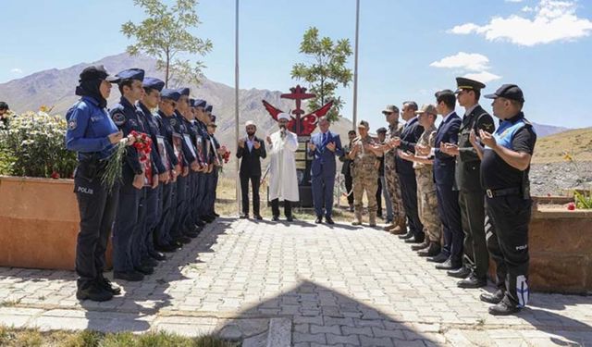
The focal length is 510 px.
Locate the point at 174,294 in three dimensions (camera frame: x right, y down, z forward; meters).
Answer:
(-1.11, 1.11, 4.62)

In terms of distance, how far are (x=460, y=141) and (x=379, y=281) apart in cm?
167

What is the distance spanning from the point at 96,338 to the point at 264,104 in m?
9.15

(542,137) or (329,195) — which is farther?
(542,137)

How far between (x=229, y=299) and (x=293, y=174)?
217 inches

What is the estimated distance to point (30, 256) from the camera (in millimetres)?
5355

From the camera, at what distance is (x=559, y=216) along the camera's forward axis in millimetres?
4938

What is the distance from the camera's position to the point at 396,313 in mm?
4242

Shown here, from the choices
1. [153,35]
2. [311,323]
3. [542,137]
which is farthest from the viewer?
[542,137]

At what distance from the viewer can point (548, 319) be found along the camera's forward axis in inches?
163

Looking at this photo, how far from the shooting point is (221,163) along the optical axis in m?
9.38

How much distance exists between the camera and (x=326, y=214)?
9.64 meters

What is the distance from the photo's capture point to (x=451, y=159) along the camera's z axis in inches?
223

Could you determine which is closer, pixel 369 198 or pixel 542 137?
pixel 369 198

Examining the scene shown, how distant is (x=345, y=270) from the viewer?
578 cm

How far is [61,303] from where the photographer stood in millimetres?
4199

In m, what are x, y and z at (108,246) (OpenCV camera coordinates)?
(-2.00, 0.78, 5.39)

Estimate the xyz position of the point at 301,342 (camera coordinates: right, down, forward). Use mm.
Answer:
(35, 1173, 3504)

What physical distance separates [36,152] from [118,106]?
4.14 ft

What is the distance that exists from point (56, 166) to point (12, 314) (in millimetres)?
1971

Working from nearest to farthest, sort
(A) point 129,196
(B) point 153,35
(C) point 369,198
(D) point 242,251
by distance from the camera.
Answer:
(A) point 129,196 → (D) point 242,251 → (C) point 369,198 → (B) point 153,35

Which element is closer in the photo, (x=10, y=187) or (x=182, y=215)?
(x=10, y=187)

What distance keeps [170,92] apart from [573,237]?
4.87 meters
